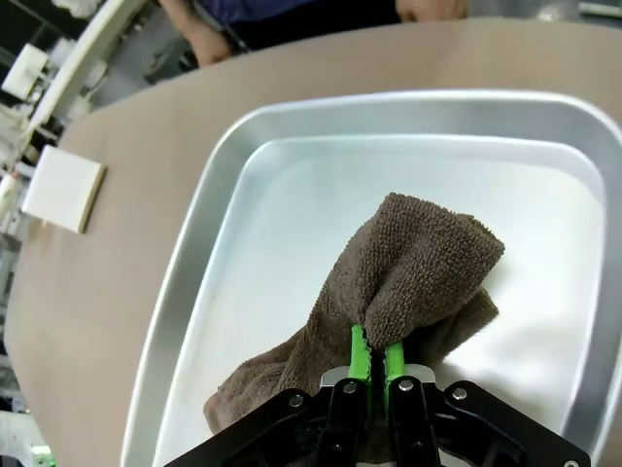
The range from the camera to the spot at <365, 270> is 123 mm.
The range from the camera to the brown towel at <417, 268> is 116 mm.
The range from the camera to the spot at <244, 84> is 329 mm.
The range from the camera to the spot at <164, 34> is 2659 mm.
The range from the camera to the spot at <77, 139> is 631 mm.
